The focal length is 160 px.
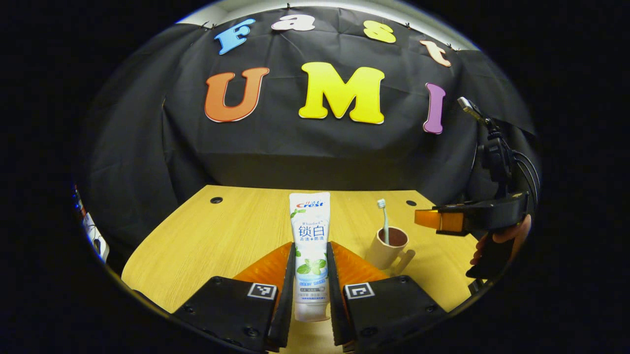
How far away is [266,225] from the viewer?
1.347 feet

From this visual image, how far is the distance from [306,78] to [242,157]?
44.5 centimetres

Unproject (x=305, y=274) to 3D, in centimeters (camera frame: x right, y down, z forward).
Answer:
(-0.7, 9.1, 11.3)

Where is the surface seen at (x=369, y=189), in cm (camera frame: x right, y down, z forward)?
(25.1, 4.0, 68.1)

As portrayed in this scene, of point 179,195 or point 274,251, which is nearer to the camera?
point 274,251

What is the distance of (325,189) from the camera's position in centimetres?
66.2

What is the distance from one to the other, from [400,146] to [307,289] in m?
0.698

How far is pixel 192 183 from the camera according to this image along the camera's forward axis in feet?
1.935

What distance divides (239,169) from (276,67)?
515 mm

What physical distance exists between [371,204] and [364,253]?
0.268 m

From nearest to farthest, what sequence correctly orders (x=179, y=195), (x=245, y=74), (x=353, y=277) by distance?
(x=353, y=277), (x=245, y=74), (x=179, y=195)

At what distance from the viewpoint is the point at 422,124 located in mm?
548

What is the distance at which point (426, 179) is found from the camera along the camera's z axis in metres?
0.672

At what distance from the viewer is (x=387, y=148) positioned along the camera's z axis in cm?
61.3

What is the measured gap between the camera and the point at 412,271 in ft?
0.824

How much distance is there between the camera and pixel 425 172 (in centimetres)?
65.7

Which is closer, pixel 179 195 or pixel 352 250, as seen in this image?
pixel 352 250
